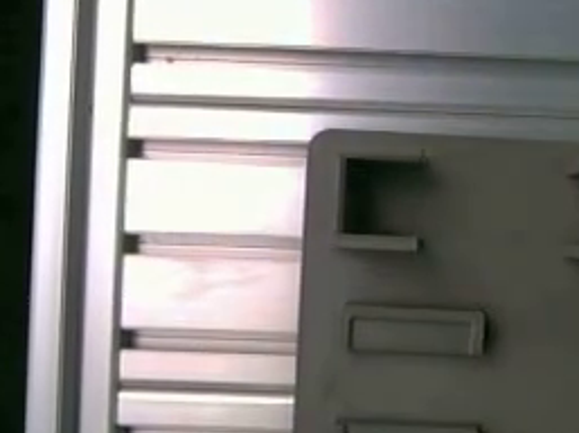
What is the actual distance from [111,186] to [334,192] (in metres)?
0.108

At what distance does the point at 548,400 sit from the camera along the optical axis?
35.7 cm

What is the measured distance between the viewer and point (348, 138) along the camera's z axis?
370 mm

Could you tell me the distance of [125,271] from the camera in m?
0.391

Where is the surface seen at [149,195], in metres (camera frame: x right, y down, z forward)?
(-0.057, -0.009, 0.389)

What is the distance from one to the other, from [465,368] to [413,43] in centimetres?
13.7

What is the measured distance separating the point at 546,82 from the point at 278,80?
11.3 centimetres

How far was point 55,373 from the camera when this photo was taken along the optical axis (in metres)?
0.393

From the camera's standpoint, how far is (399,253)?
366 millimetres

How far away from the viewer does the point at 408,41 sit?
0.373 meters

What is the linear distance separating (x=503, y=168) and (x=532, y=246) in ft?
0.114

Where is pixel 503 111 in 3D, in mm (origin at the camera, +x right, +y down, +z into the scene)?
(90, -44, 368)

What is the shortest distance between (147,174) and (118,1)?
74 millimetres

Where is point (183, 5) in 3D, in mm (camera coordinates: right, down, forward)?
(-43, -89, 388)

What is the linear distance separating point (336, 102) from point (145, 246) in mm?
100

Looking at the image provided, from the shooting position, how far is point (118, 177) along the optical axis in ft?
1.284

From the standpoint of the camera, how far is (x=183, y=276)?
0.387 meters

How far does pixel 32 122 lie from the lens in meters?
1.281
